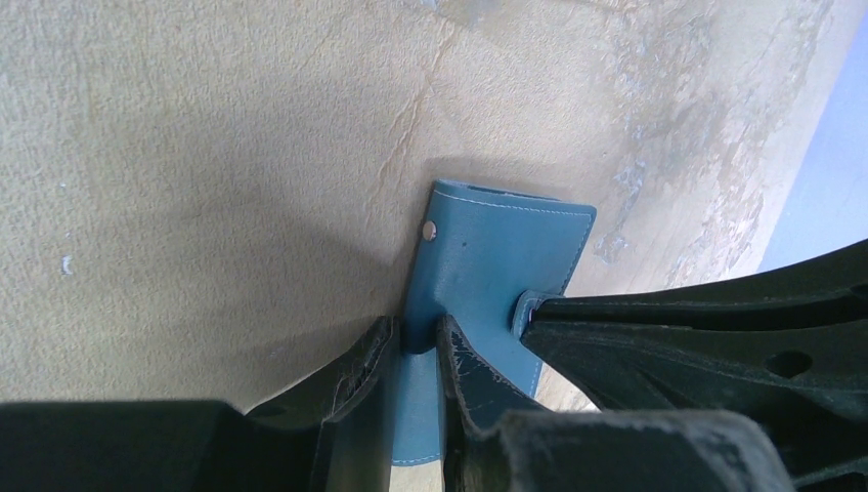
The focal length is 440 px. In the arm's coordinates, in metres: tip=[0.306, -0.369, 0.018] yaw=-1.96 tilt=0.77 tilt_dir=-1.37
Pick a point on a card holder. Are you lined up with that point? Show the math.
Card holder: at (502, 246)
Going straight down, the gripper lands at: (417, 324)
Error right in the image: about 0.031 m
Error up in the image: about 0.022 m
Image right, in the arm's axes = (cos(yaw), sin(yaw)) = (cos(-1.96), sin(-1.96)) = (-0.379, -0.925)
Image up, in the arm's axes = (-sin(yaw), cos(yaw)) = (0.925, -0.379)
Move = error right * image right + error up * image up = 0.031 * (-0.379, -0.925) + 0.022 * (0.925, -0.379) = (0.009, -0.037) m
New position = tip + move = (0.306, -0.369) + (0.009, -0.037) = (0.315, -0.406) m
Length of the move = sqrt(0.009^2 + (-0.037)^2) = 0.038 m
Lined up (within 0.02 m)? 0.038 >= 0.02, so no
